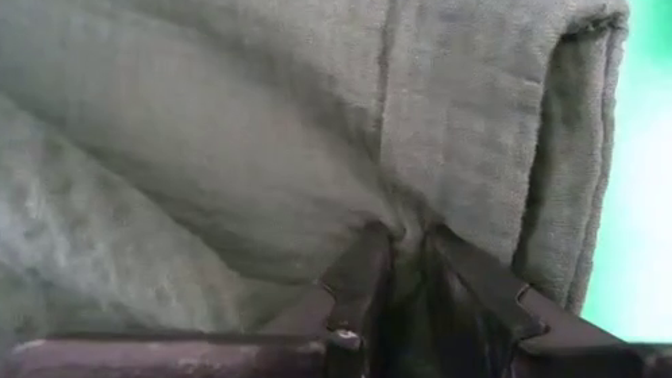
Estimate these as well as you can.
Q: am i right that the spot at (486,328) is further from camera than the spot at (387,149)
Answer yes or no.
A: No.
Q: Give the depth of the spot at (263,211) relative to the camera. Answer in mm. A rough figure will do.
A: 115
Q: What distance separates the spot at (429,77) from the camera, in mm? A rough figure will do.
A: 107
